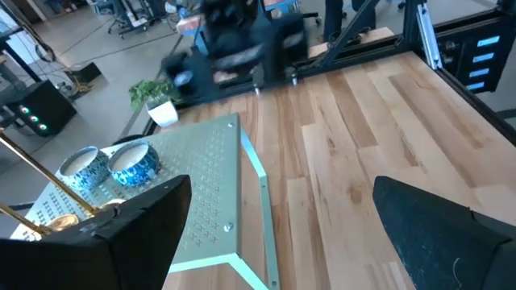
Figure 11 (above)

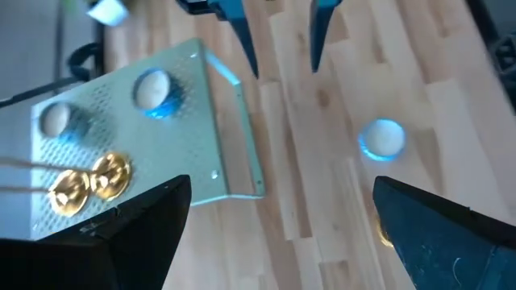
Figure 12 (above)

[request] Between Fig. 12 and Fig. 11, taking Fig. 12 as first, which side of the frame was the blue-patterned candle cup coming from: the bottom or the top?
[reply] the top
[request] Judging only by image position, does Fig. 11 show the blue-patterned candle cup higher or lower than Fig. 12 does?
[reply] lower
